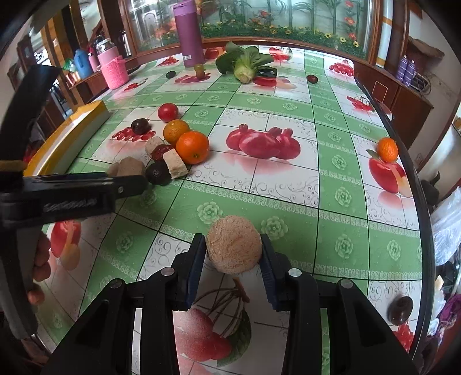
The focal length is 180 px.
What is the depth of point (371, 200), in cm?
14.5
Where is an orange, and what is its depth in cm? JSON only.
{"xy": [192, 145], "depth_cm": 16.5}
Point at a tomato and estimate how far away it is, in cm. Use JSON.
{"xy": [167, 112], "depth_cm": 22.1}
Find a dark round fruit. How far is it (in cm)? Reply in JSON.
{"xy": [140, 127], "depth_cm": 22.0}
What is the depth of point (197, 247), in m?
0.10
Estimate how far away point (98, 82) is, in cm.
105.3
